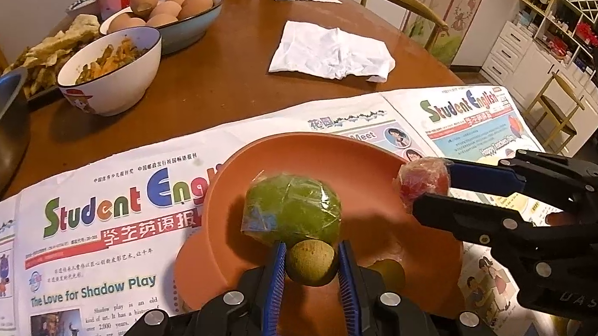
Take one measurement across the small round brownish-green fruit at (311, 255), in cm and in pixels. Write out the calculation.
Real size ≈ 2.1 cm
Opposite edges: (311, 239), (311, 286)
Size in the image = 286 − 239 = 47 px
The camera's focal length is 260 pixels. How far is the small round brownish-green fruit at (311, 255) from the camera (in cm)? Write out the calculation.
Distance = focal length × real size ÷ size in the image = 260 × 2.1 ÷ 47 = 11.6 cm
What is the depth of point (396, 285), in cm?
13.0
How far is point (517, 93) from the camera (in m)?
2.112
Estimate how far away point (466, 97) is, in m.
0.299
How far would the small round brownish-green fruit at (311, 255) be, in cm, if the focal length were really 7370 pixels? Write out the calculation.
Distance = focal length × real size ÷ size in the image = 7370 × 2.1 ÷ 47 = 329.3 cm
